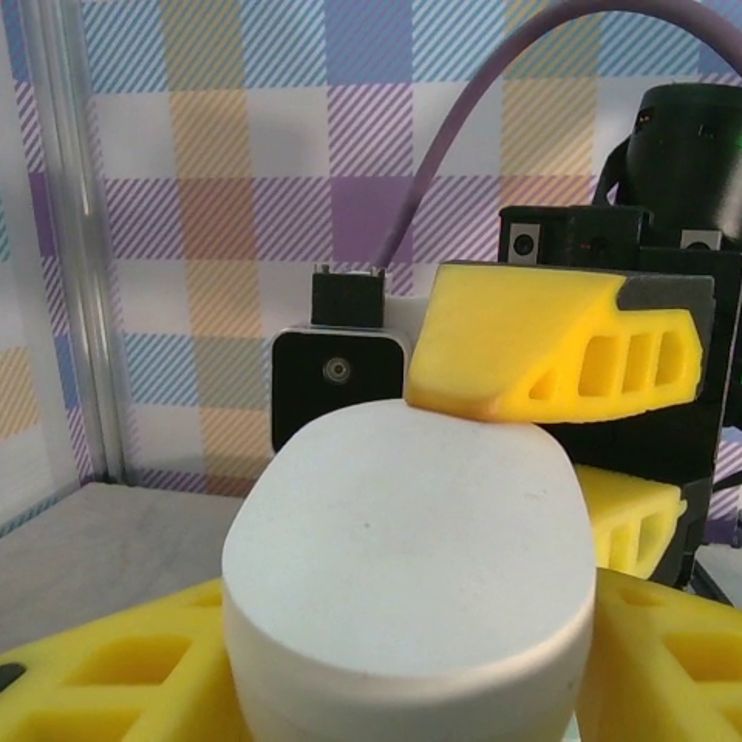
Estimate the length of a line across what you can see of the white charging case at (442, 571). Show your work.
True size ≈ 3.7 cm
Edge pixels: (223, 571), (594, 571)
Apparent size = 594 - 223 = 371 px
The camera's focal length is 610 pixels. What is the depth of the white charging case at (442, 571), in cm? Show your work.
Depth = focal length × true size / apparent size = 610 × 3.7 / 371 = 6.1 cm
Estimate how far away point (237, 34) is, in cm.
61.1
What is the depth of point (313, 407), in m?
0.183
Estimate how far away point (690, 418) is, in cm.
14.3
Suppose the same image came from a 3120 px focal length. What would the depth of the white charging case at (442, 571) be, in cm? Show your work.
Depth = focal length × true size / apparent size = 3120 × 3.7 / 371 = 31.1 cm
